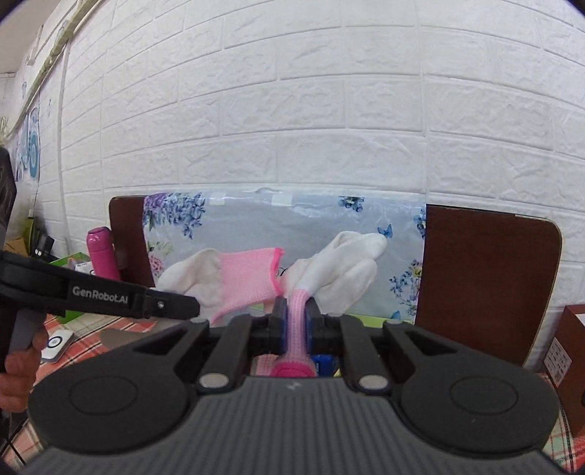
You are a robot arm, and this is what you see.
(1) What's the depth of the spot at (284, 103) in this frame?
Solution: The depth is 345 millimeters.
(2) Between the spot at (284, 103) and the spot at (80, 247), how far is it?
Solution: Close to 790 millimeters.
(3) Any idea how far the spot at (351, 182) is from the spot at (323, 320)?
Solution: 269 millimeters
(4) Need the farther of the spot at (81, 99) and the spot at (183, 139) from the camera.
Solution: I'd go with the spot at (81, 99).
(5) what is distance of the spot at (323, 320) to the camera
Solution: 100 millimeters or so.
